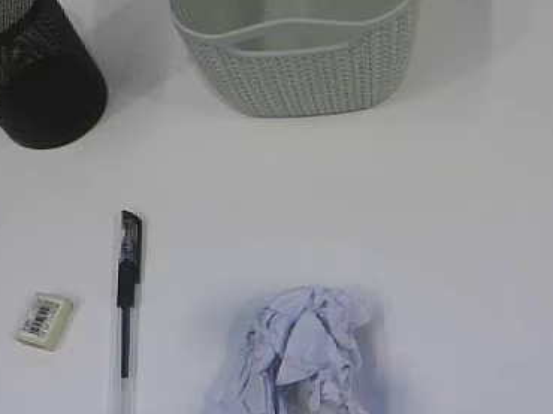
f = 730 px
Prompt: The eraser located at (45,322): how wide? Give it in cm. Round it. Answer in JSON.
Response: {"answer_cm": 3}

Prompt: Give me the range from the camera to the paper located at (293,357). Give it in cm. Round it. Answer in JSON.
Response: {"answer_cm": 39}

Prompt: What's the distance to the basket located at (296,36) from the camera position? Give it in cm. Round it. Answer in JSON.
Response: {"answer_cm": 41}

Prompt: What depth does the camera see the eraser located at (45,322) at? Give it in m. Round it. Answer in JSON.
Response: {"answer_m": 0.45}

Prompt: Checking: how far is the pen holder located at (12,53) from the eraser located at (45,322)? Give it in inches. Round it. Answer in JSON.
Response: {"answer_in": 6}

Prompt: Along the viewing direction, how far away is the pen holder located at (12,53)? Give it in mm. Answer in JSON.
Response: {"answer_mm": 439}

